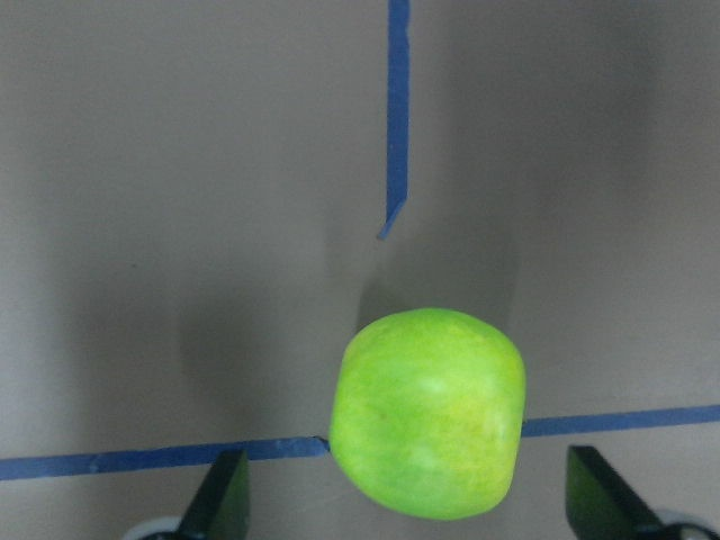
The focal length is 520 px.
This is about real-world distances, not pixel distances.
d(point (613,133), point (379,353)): 0.159 m
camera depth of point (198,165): 0.221 m
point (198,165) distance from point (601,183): 0.188 m
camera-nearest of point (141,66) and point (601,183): point (141,66)
